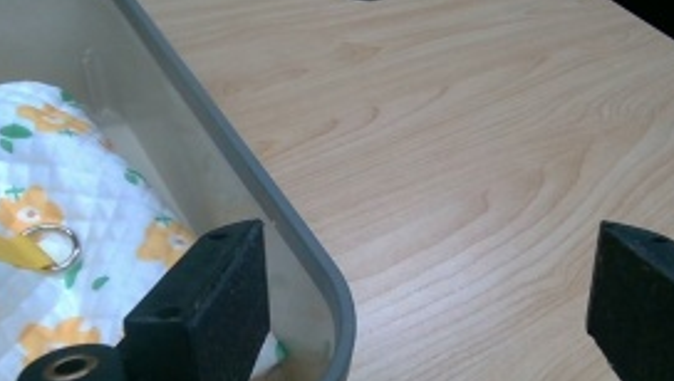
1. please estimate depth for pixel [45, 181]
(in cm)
About 24.8 cm.
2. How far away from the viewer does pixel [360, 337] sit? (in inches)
It's roughly 9.8 in from the lens.
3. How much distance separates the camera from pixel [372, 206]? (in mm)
Maybe 307 mm.
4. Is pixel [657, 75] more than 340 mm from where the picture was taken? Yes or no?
Yes
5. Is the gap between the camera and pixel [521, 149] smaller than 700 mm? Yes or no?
Yes
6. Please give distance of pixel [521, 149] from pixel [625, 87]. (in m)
That's roughly 0.147 m.
